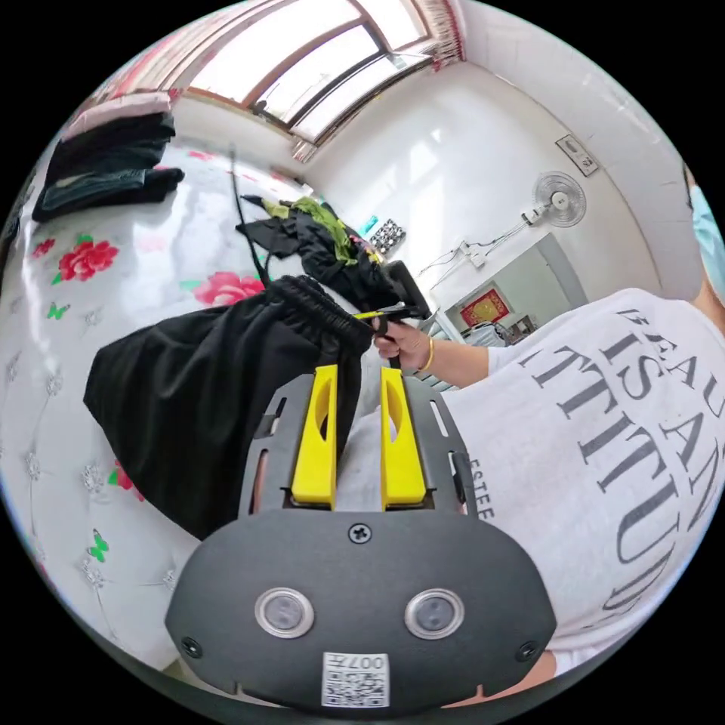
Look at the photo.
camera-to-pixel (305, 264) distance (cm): 62.0
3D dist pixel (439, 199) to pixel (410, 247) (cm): 58.8
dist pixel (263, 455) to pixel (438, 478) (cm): 6.4
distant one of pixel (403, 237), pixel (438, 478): pixel (403, 237)
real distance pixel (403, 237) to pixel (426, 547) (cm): 236.9
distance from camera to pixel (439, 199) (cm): 161.4
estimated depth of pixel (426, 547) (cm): 4.2
